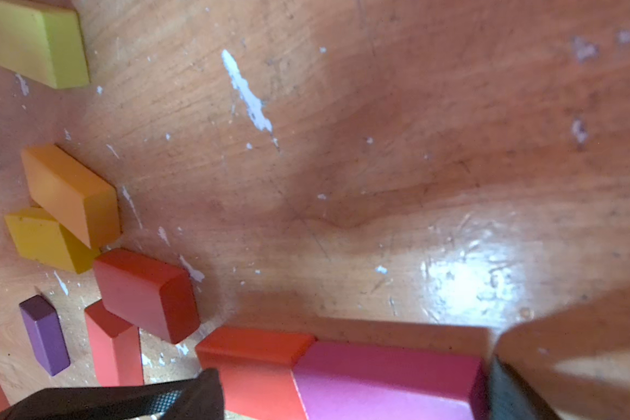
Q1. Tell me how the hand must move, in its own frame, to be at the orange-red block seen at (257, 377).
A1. 3.6cm to the left; 2.8cm down; 2.4cm forward

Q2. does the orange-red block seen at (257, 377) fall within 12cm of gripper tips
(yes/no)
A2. Yes

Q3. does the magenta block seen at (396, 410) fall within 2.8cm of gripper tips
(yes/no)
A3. Yes

